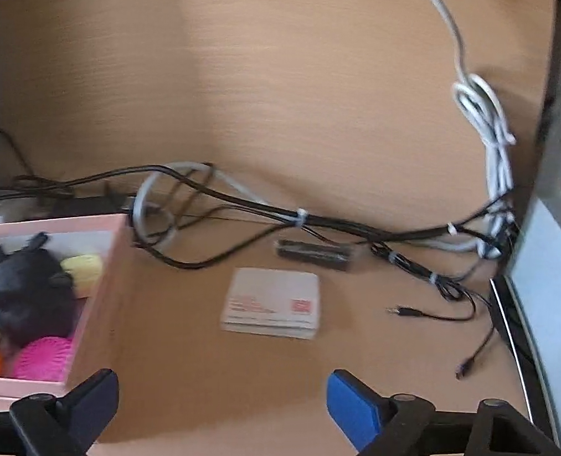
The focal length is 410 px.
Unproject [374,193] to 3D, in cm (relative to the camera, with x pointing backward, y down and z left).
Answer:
(-42.7, -3.8, -9.9)

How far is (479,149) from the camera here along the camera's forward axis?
1.246 feet

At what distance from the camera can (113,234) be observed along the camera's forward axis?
0.361 metres

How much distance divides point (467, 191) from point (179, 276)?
30.8 cm

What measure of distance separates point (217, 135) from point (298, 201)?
11.1 cm

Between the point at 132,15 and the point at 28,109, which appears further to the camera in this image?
the point at 28,109

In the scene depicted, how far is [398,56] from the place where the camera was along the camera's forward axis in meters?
0.353

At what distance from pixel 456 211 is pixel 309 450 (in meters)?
0.293

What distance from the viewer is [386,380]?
11.52 inches

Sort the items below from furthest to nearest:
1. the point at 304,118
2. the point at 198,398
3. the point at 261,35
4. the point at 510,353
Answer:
the point at 304,118
the point at 261,35
the point at 510,353
the point at 198,398

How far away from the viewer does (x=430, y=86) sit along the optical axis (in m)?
0.362

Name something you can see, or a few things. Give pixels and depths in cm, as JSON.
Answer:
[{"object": "white card pack", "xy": [271, 302], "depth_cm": 34.7}]

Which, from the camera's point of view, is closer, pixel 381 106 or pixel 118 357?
pixel 118 357

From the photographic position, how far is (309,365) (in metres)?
0.304

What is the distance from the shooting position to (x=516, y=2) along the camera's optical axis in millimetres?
298

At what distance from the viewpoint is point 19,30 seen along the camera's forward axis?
37.6 centimetres

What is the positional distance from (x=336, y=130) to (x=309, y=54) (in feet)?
0.263

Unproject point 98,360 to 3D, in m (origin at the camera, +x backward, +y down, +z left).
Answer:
(-0.256, 0.091, 0.125)
